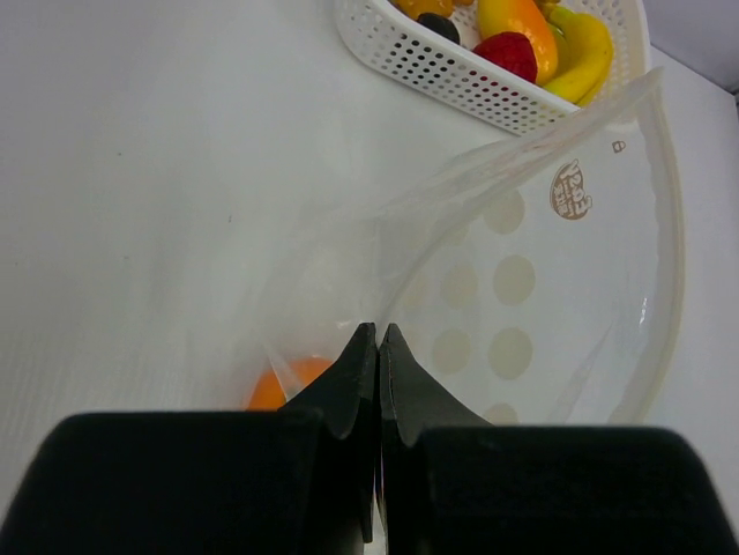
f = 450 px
From pixel (686, 473), how far is pixel (378, 318) (m)? Digits only.
Answer: 0.360
From pixel (361, 399), how far is pixel (34, 359) (m)? Digits only.
Answer: 0.273
From pixel (704, 441), how far is pixel (157, 176) (m)? Digits only.
Answer: 0.633
Camera-to-pixel (195, 179) range (m)? Digits only.
Answer: 0.331
